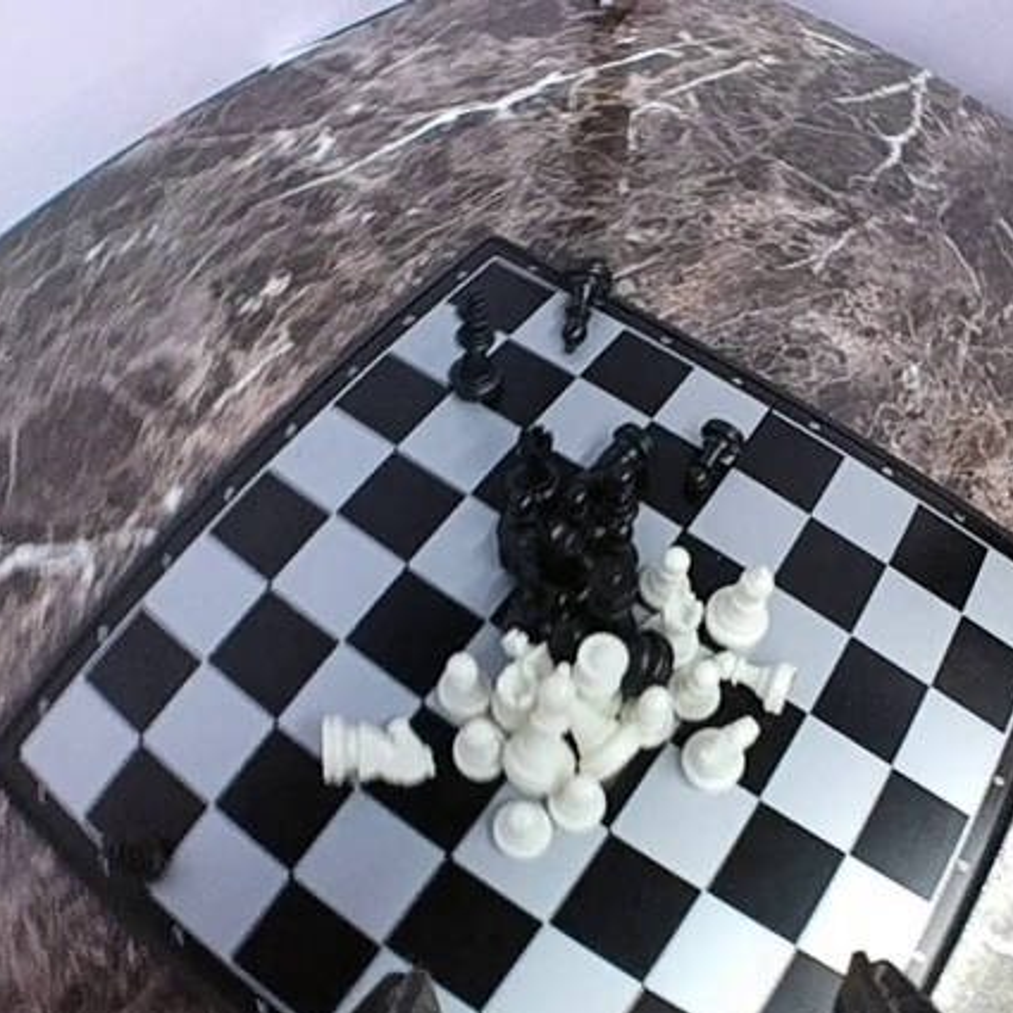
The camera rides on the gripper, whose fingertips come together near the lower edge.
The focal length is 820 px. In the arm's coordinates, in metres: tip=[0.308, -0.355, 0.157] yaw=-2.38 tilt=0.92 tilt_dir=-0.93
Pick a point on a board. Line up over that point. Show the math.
Board: at (637, 978)
Spot straight below the gripper: (569, 992)
Gap right in the picture ≈ 0.018 m
Gap up in the picture ≈ 0.005 m
Picture right, in the arm's axes = (cos(yaw), sin(yaw)) = (cos(-2.38), sin(-2.38)) = (-0.724, -0.690)
Picture up, in the arm's axes = (-sin(yaw), cos(yaw)) = (0.690, -0.724)
Move = gap right * picture right + gap up * picture up = 0.018 * (-0.724, -0.690) + 0.005 * (0.690, -0.724) = (-0.010, -0.016) m
Goal = tip + move = (0.308, -0.355) + (-0.010, -0.016) = (0.298, -0.371) m
Length of the move = sqrt((-0.010)^2 + (-0.016)^2) = 0.019 m
Lined up before moving (within 0.02 m)? 0.019 < 0.02, so yes
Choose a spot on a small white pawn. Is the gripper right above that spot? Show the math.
Small white pawn: at (523, 823)
Spot straight below the gripper: (569, 992)
Gap right in the picture ≈ -0.013 m
Gap up in the picture ≈ 0.046 m
Picture right, in the arm's axes = (cos(yaw), sin(yaw)) = (cos(-2.38), sin(-2.38)) = (-0.724, -0.690)
Picture up, in the arm's axes = (-sin(yaw), cos(yaw)) = (0.690, -0.724)
Move = gap right * picture right + gap up * picture up = -0.013 * (-0.724, -0.690) + 0.046 * (0.690, -0.724) = (0.041, -0.024) m
Goal = tip + move = (0.308, -0.355) + (0.041, -0.024) = (0.349, -0.379) m
Length of the move = sqrt(0.041^2 + (-0.024)^2) = 0.048 m
Lined up (within 0.02 m)? 0.048 >= 0.02, so no
